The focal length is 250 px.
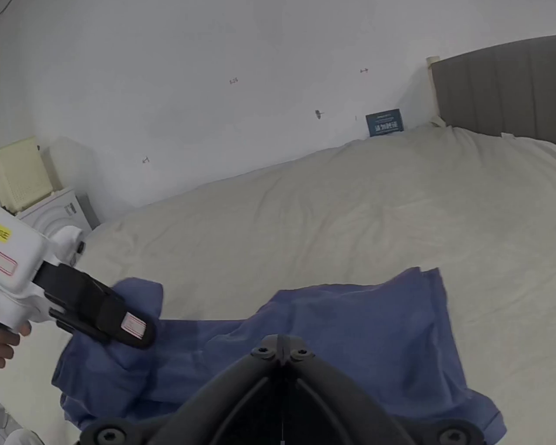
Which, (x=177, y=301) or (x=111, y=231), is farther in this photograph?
(x=111, y=231)

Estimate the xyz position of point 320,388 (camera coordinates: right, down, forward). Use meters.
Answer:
(0.013, 0.051, 0.064)

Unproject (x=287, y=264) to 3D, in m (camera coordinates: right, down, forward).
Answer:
(0.014, 0.061, 0.357)

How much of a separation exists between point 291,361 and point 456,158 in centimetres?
62.6

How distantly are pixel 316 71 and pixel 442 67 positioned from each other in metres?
0.565

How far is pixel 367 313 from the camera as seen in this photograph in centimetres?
18.7

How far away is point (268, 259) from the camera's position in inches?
15.19

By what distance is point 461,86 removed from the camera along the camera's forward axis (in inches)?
25.87

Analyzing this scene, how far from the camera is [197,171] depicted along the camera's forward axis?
4.160 feet

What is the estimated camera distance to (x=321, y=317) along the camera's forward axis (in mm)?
202

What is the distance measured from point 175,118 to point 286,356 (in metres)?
1.340

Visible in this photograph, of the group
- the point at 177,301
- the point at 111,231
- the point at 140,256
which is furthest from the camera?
the point at 111,231

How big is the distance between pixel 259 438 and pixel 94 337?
0.177m

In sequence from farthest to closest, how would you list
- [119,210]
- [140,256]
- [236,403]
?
1. [119,210]
2. [140,256]
3. [236,403]

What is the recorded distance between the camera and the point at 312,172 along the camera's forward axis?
2.520 feet

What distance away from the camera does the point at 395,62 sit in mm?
930

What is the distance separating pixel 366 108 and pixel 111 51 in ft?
4.800

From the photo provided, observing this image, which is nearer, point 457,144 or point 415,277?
point 415,277

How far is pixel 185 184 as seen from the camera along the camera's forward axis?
1.304 m

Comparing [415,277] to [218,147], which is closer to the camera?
[415,277]

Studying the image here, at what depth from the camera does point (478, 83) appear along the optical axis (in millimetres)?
551

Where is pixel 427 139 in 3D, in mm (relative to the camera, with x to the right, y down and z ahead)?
(516, -291, 730)

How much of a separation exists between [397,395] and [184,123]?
4.407ft
